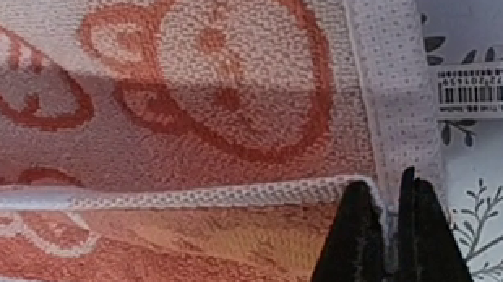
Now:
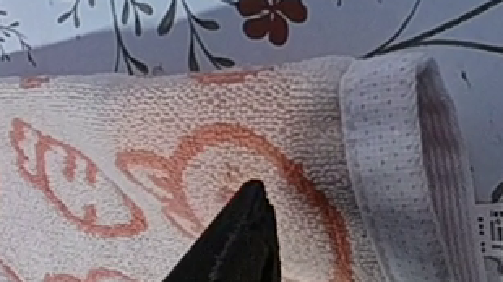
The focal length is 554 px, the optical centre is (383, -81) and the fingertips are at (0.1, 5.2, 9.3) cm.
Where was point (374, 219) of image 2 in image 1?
[361, 33]
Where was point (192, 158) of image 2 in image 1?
[175, 1]
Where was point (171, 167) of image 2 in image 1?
[149, 17]
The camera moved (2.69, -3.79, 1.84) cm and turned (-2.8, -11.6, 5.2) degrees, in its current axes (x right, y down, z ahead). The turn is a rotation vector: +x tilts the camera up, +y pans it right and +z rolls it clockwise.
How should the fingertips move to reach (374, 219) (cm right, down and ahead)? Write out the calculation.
In image 1: (361, 33)
Lens distortion: too large to triangulate
Estimated depth ≈ 9.7 cm
Right of the camera ≈ -0.2 cm
Down from the camera ≈ 5.8 cm
Offset = (right, down, depth) − fingertips = (-0.2, 5.8, 9.7) − (0.1, 5.2, 9.3) = (-0.3, 0.6, 0.4) cm
Would closing now pinch that exact spot? yes
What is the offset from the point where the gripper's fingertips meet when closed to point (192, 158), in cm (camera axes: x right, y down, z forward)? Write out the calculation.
In image 1: (175, 1)
Lens distortion: too large to triangulate
Estimated depth ≈ 11.5 cm
Right of the camera ≈ -4.4 cm
Down from the camera ≈ 5.5 cm
Offset = (right, down, depth) − fingertips = (-4.4, 5.5, 11.5) − (0.1, 5.2, 9.3) = (-4.5, 0.3, 2.2) cm
Would closing now pinch that exact spot? no
